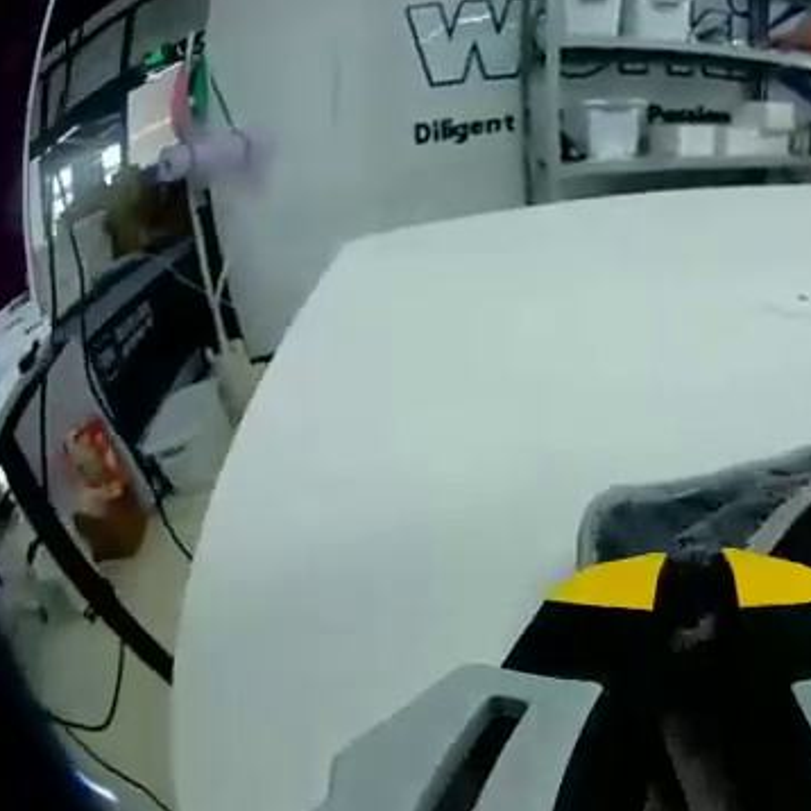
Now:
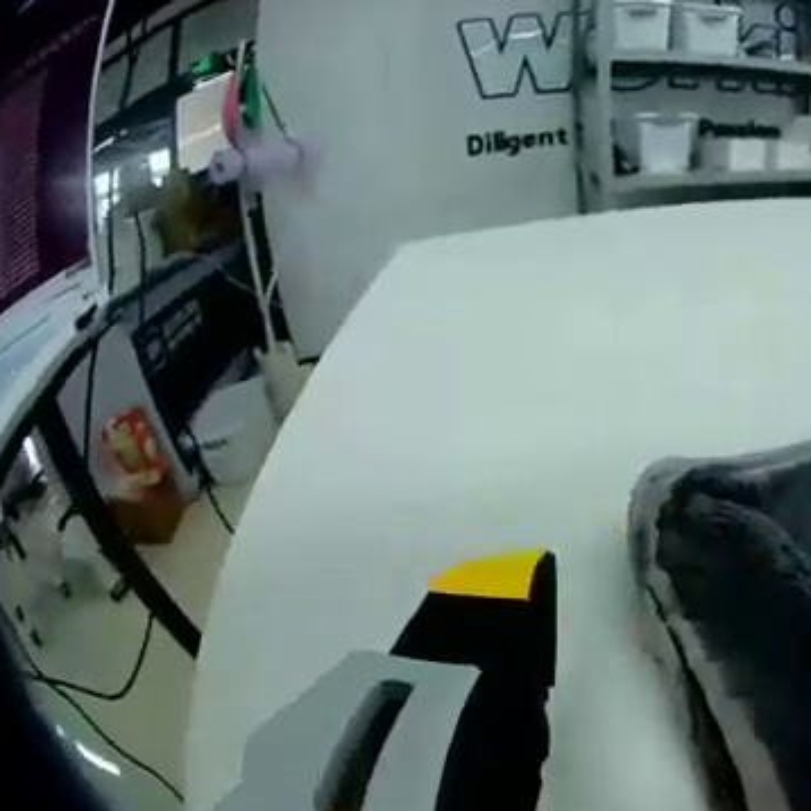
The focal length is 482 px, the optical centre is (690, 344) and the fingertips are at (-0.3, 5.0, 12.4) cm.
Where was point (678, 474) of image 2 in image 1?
[617, 502]
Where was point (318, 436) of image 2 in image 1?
[270, 455]
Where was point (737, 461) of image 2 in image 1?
[680, 480]
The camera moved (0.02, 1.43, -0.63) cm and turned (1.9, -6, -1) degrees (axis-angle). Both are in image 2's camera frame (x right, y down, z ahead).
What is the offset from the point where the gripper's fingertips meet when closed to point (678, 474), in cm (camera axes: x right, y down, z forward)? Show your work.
Match in image 1: (617, 502)
Lens distortion: too large to triangulate
Depth by eye ≈ 17.1 cm
Right of the camera ≈ -0.4 cm
Down from the camera ≈ 4.8 cm
From the fingertips = (right, down, depth) - fingertips = (-0.4, 4.8, 17.1) - (-0.3, 5.0, 12.4) = (-0.1, -0.2, 4.7) cm
Between the fingers? no
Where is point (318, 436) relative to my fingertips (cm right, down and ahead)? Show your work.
Match in image 1: (270, 455)
Lens distortion: too large to triangulate
Depth by eye ≈ 23.6 cm
Right of the camera ≈ -23.8 cm
Down from the camera ≈ 5.9 cm
From the fingertips = (right, down, depth) - fingertips = (-23.8, 5.9, 23.6) - (-0.3, 5.0, 12.4) = (-23.5, 0.9, 11.2) cm
Between the fingers? no
